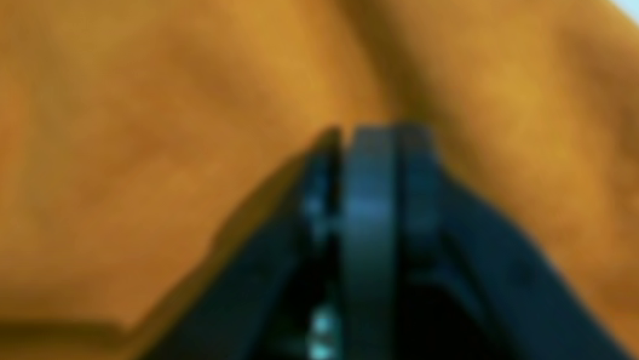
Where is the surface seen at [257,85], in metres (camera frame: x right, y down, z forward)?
(-0.011, -0.017, 0.127)

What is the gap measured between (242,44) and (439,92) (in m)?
0.04

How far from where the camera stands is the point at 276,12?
13.0 cm

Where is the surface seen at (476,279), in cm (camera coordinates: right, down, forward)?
(1.9, 1.2, 7.8)

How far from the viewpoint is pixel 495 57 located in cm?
12.3

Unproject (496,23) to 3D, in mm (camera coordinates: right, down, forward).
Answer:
(35, -30, 127)

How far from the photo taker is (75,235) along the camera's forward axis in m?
0.12

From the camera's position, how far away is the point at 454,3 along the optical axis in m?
0.13

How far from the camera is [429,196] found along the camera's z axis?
0.303ft

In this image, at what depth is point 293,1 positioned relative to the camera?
0.13m

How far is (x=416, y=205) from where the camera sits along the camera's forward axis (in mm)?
91

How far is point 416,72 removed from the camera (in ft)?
0.40

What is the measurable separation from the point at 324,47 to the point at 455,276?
0.201 feet

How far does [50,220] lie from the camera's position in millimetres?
125
